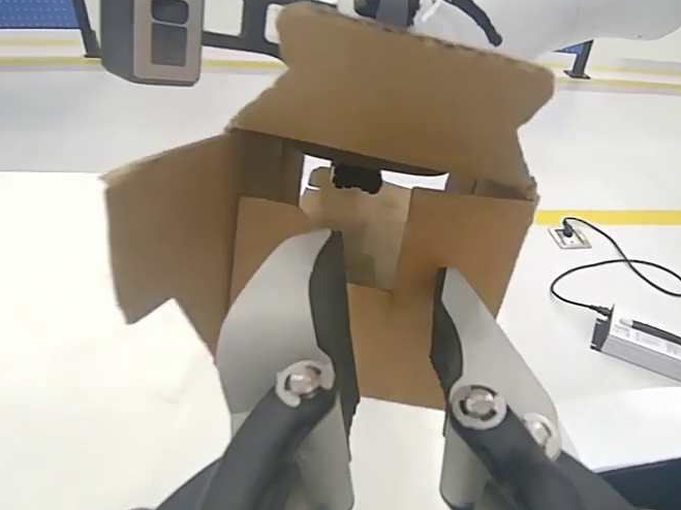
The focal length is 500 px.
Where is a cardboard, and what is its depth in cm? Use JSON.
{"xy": [199, 216], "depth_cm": 11.9}
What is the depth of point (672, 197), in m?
2.04
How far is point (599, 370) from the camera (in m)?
1.26
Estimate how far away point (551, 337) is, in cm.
134.8
